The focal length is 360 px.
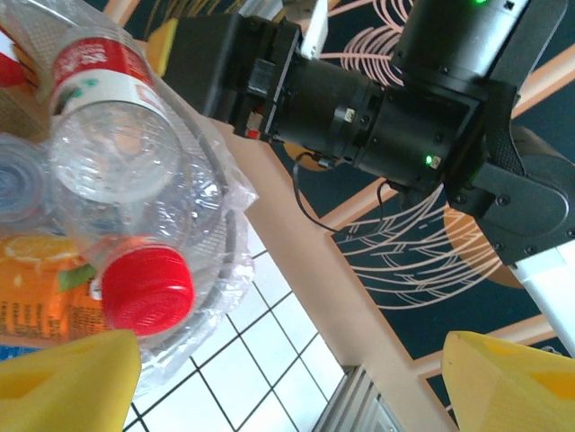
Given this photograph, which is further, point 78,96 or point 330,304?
point 330,304

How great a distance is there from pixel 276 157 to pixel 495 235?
0.604 meters

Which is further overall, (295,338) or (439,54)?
(295,338)

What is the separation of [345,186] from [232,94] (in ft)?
1.770

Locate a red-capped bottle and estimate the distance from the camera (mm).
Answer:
(148,290), 116 mm

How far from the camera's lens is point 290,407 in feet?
1.903

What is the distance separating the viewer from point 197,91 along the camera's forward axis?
0.200 m

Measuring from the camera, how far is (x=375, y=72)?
649 mm

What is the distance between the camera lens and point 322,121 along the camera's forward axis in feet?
0.683

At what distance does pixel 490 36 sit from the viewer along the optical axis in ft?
0.558

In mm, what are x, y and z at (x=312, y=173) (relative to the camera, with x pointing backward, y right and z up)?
(-748, 56, 94)

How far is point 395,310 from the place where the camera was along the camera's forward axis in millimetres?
726

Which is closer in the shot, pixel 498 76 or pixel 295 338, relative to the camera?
pixel 498 76

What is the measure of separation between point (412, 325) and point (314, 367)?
0.216 m

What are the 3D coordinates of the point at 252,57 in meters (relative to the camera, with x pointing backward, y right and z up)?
(-0.197, -0.019, 0.089)

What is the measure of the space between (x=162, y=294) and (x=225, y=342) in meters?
0.473

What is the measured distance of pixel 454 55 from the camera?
0.575 ft

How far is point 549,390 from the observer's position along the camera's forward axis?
64 millimetres
